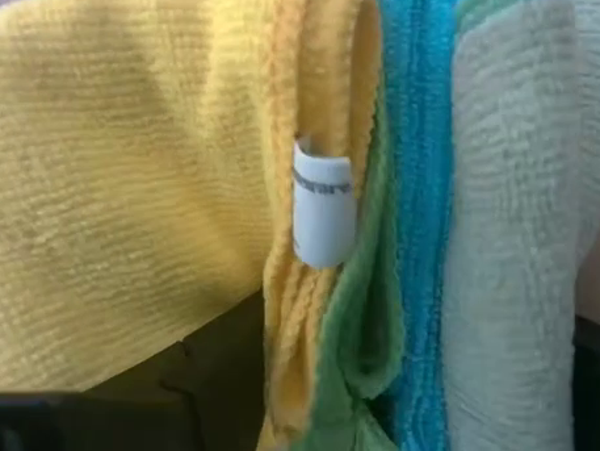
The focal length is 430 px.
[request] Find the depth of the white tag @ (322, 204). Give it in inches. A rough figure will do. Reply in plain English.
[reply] The depth of the white tag @ (322, 204) is 3in.
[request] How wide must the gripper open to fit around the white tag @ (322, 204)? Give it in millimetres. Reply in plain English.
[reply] For the white tag @ (322, 204), the width is 11mm.
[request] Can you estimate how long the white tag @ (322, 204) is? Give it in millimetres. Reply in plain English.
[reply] Based on the photo, the length of the white tag @ (322, 204) is estimated at 19mm.
